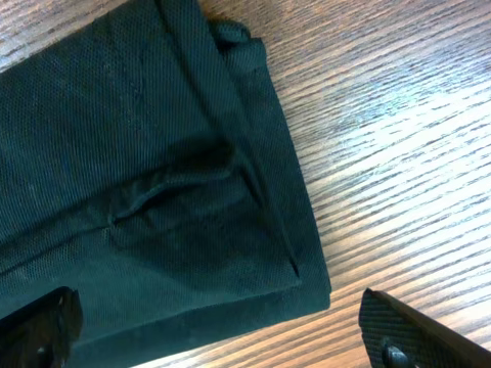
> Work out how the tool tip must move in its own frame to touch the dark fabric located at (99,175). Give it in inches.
It's 1.7 inches to the left, 1.0 inches up and 1.4 inches forward.
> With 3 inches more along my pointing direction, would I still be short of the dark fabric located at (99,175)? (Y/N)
N
